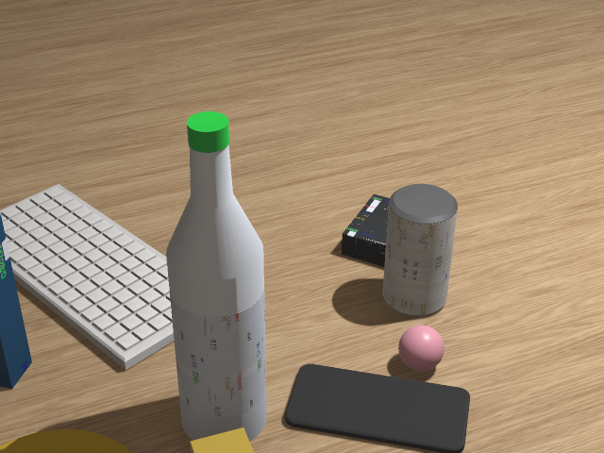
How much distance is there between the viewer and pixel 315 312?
3.234 ft

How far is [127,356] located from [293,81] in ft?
1.998

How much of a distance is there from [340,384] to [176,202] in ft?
1.177

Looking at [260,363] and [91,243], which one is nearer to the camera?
[260,363]

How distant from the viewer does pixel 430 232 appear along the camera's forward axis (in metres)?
0.917

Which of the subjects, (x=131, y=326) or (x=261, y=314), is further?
(x=131, y=326)

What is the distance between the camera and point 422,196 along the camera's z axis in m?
0.940

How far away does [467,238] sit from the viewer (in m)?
1.092

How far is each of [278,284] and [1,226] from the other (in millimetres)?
309

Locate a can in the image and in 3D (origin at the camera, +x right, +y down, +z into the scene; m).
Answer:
[419,248], at (0.112, 0.021, 0.928)

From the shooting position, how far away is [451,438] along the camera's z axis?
0.839 m

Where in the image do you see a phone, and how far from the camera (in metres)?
(379,408), 0.868 metres

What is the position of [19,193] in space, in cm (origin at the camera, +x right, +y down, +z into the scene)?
(-33.7, -3.9, 115.9)

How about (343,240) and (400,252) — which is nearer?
(400,252)

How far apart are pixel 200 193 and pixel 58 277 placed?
347 mm

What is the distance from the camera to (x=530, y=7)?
162.7 centimetres

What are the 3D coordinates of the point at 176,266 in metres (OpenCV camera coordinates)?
(-0.095, 0.031, 0.739)

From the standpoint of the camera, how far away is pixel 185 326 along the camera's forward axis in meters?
0.767

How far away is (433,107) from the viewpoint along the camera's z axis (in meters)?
1.341
